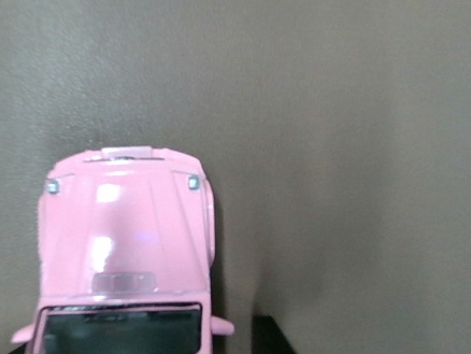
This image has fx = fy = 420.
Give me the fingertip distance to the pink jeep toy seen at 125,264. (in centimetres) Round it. approximately 6 centimetres
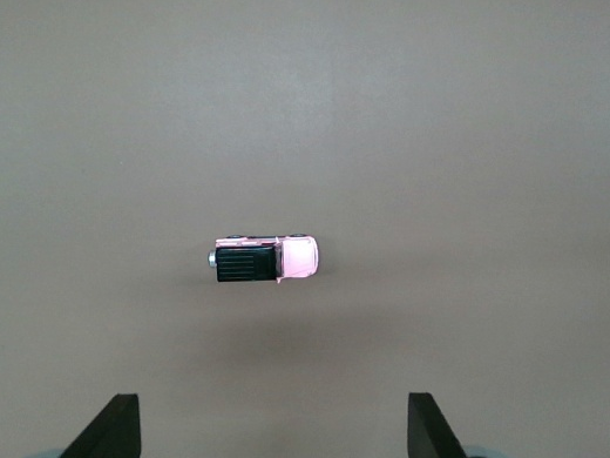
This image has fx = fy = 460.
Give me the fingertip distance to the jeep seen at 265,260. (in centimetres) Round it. approximately 38 centimetres
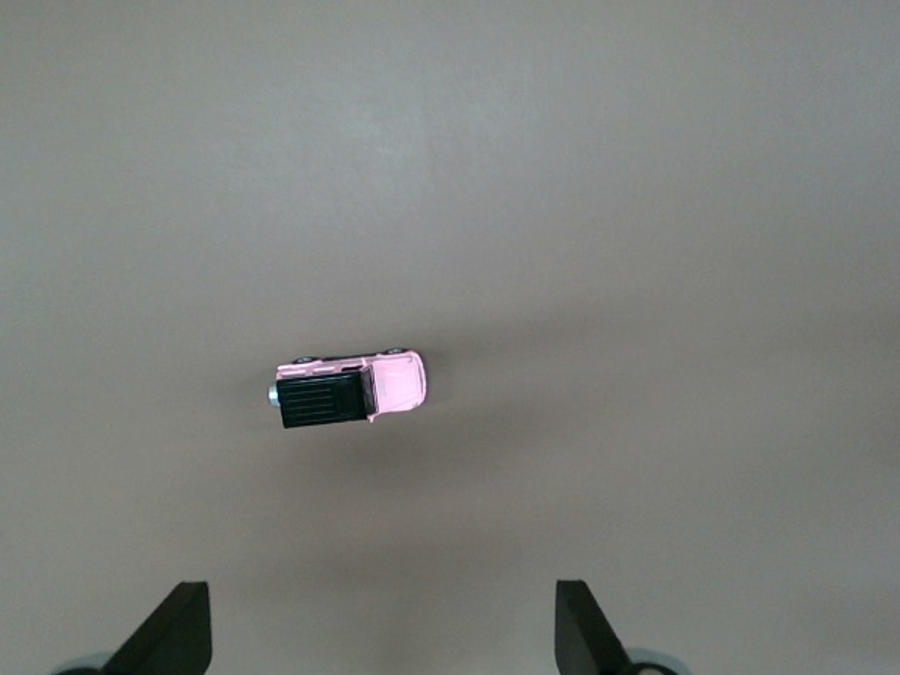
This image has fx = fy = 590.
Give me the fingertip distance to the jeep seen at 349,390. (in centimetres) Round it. approximately 32 centimetres
